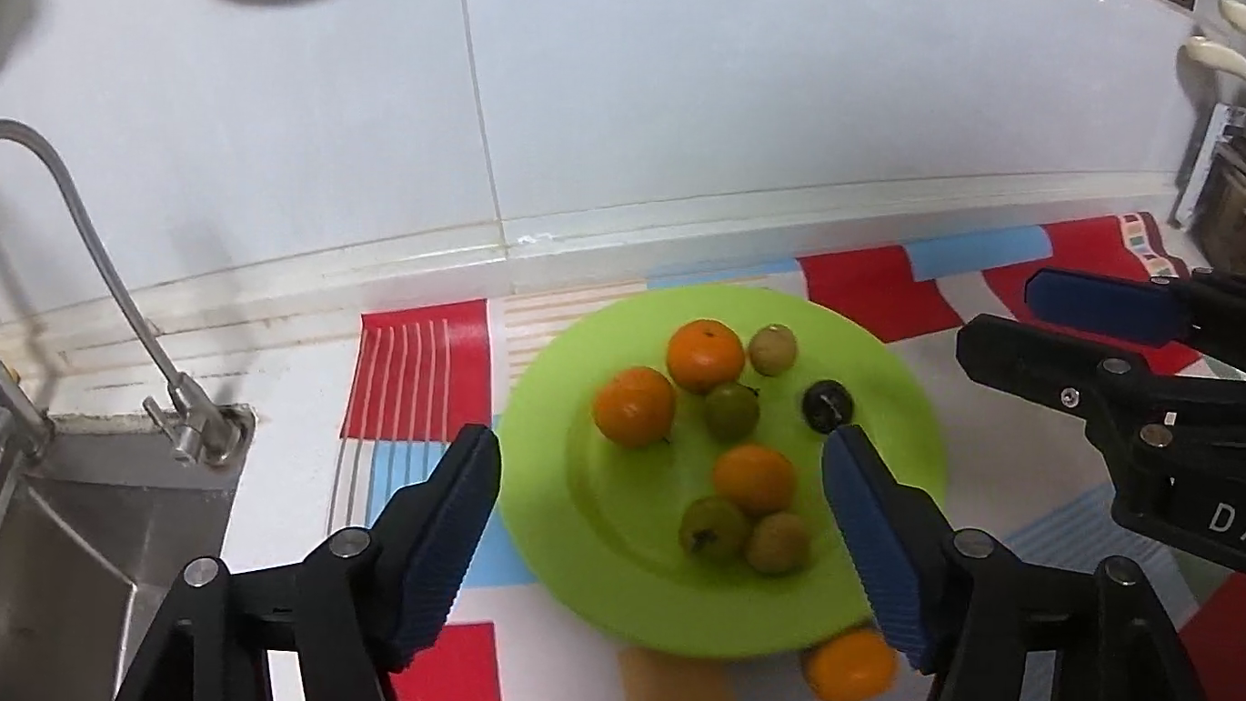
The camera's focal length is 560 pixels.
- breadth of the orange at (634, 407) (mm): 38
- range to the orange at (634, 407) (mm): 250
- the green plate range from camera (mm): 234
